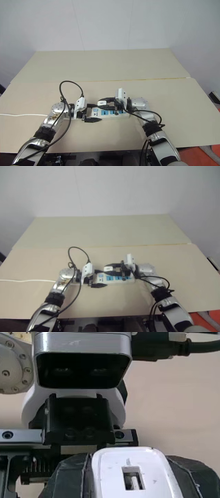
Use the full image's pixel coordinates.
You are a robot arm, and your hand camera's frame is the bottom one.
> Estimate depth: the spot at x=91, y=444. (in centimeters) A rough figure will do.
about 16 cm
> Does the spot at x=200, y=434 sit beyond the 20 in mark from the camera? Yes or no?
no
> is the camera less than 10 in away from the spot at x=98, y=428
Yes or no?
yes
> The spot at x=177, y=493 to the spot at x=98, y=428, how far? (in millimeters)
about 95 mm
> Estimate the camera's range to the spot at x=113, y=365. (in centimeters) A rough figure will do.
about 14 cm
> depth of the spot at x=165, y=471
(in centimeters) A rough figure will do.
about 8 cm
